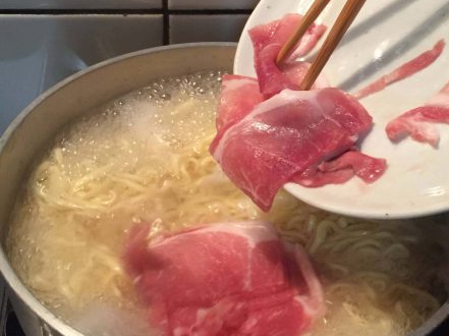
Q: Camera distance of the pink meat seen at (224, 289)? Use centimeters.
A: Roughly 42.0 centimeters.
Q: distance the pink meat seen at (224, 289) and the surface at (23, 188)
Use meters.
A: Roughly 0.098 meters.
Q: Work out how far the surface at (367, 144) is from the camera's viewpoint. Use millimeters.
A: Roughly 414 millimeters.
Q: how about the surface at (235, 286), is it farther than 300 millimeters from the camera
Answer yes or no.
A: Yes.
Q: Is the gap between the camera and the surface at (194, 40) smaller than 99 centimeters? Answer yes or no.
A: Yes.
